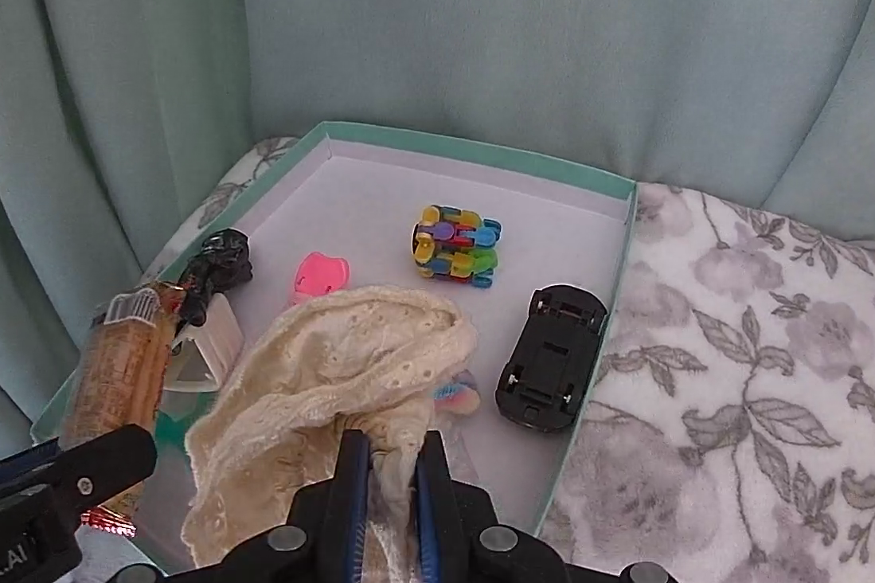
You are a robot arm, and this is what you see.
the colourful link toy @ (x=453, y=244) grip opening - 0.042 m
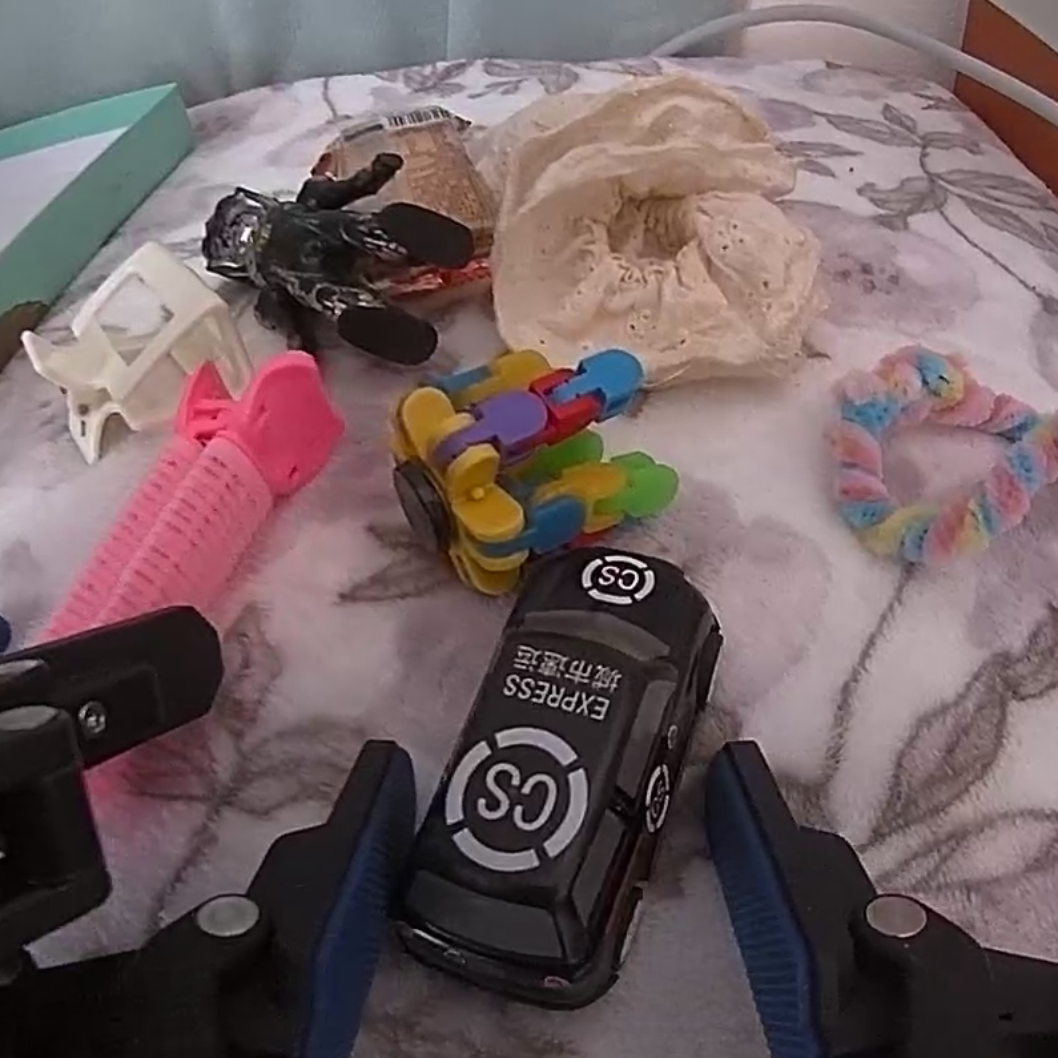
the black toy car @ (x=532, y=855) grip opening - 0.030 m
